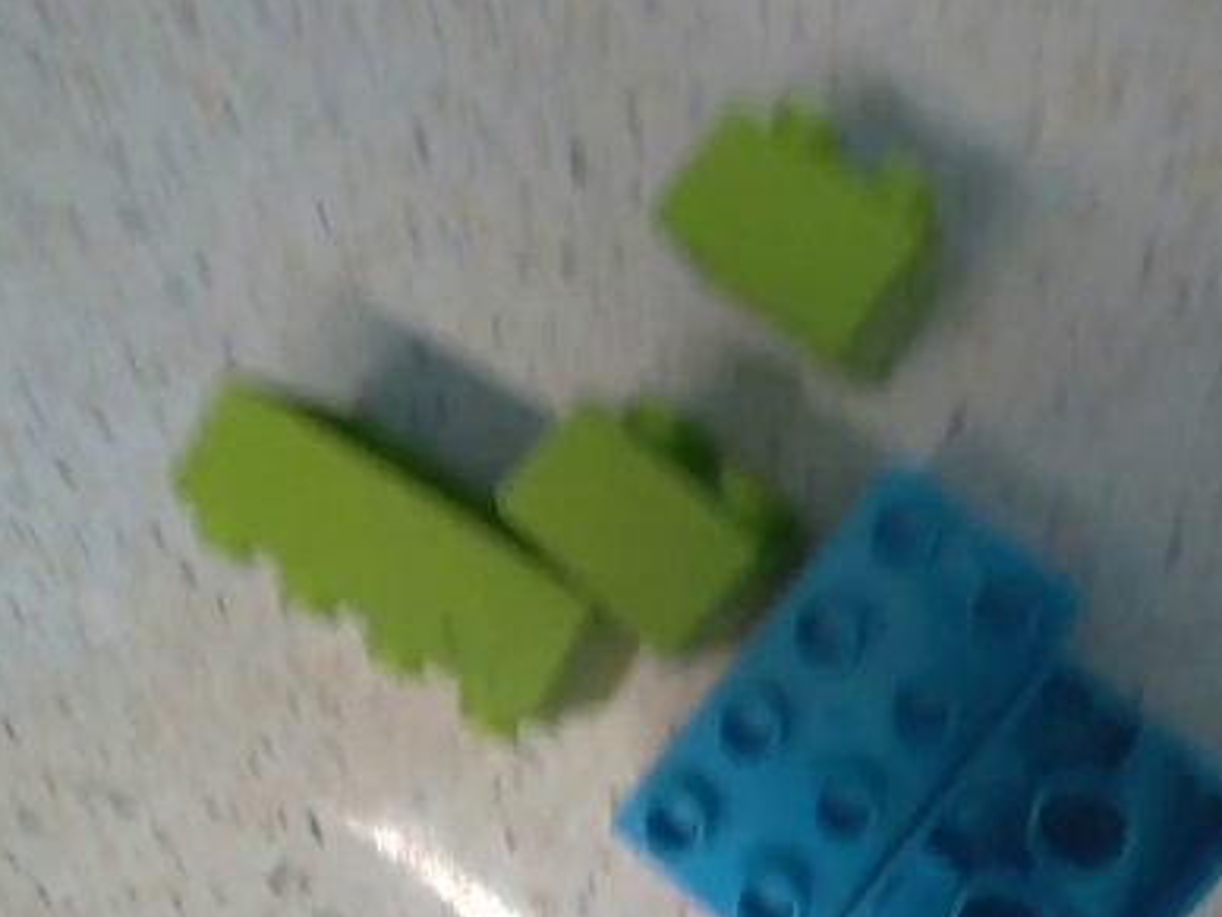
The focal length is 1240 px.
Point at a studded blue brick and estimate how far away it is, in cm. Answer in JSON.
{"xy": [918, 625], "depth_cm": 15.9}
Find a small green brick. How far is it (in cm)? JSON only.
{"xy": [814, 241], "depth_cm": 15.5}
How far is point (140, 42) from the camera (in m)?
0.215
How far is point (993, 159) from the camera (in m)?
0.181
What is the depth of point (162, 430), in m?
0.209
